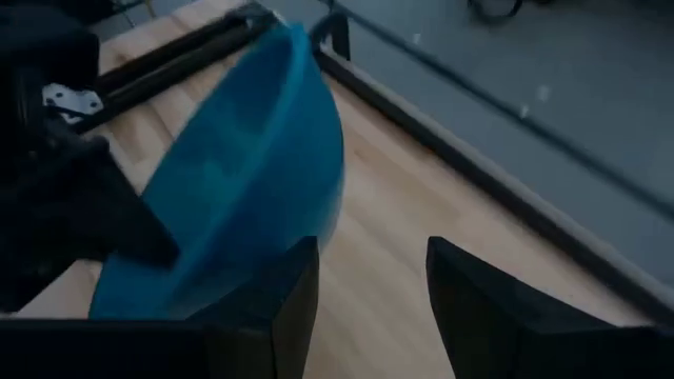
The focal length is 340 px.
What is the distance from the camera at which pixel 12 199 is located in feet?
0.483

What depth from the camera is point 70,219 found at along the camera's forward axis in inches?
6.56

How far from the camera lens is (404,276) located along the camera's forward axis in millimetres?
350

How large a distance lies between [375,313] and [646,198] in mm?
1459

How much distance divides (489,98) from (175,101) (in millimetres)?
1445

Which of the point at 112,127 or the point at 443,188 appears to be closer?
the point at 443,188

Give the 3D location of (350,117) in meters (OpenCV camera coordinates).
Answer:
(0.015, -0.101, 0.465)

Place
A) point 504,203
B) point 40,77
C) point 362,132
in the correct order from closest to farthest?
point 40,77 < point 504,203 < point 362,132

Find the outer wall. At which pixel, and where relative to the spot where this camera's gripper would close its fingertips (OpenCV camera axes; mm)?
(253, 180), offset (-37, -22, -4)

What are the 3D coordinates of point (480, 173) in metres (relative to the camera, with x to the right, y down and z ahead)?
(0.164, -0.021, 0.395)

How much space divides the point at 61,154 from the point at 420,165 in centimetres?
34.7

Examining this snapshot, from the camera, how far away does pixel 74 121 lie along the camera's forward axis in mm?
451

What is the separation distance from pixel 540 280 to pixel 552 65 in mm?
1679

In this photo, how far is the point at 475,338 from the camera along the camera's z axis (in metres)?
0.074

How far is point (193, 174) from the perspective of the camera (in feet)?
0.738

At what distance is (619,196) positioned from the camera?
4.188 ft

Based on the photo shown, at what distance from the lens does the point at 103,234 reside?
172mm

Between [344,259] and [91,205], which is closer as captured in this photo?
[91,205]
